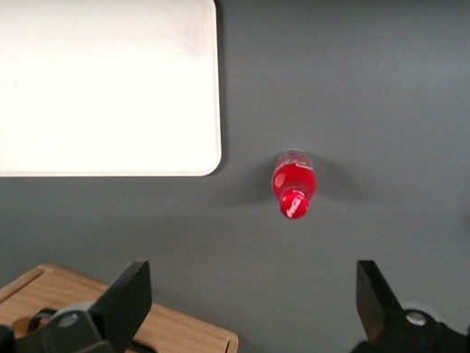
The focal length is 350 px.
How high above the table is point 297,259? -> 0.0 centimetres
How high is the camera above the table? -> 50.7 centimetres
